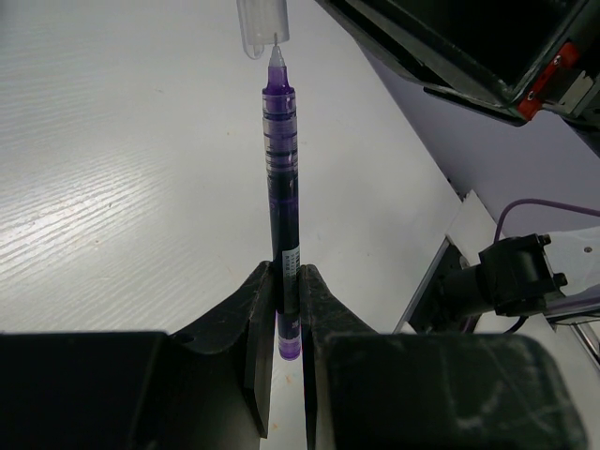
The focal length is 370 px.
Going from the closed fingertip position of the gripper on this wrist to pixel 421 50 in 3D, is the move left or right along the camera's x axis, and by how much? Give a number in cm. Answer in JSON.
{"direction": "right", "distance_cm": 3.6}

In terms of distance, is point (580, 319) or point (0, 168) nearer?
point (0, 168)

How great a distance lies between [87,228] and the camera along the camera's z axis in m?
0.258

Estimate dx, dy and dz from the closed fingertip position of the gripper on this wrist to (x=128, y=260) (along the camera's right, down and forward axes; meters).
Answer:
(-0.122, 0.006, 0.119)

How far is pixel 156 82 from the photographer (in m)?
0.343

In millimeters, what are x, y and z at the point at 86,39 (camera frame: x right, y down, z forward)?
(-187, -165, 314)

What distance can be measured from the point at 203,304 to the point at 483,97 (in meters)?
0.251

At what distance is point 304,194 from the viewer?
0.414 m

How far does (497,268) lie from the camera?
0.425m

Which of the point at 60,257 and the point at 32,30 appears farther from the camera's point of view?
the point at 32,30

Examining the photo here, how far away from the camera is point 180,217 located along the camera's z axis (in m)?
0.307

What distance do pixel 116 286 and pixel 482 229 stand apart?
0.627 metres

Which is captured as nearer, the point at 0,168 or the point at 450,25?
the point at 450,25

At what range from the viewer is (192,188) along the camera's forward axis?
325 millimetres

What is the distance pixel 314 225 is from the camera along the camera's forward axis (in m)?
0.406

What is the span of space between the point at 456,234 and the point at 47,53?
1.884ft

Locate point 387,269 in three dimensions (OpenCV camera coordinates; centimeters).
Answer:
(10.6, 4.9, 45.9)

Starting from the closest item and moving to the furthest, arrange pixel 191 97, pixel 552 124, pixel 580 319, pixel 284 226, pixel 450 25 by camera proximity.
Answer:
pixel 450 25, pixel 284 226, pixel 191 97, pixel 552 124, pixel 580 319

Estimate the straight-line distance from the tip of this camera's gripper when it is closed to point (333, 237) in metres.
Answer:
0.271

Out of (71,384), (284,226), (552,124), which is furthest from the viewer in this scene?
(552,124)

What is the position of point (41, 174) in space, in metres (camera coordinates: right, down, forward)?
(-0.182, -0.039, 0.253)

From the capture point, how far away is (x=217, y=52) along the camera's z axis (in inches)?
16.25

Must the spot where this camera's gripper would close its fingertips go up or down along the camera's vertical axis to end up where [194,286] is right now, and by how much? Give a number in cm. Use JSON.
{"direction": "down", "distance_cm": 2.8}

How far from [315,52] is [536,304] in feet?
1.467

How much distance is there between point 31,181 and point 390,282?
37.1cm

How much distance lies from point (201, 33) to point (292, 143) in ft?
1.247

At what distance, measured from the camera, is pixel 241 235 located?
0.340m
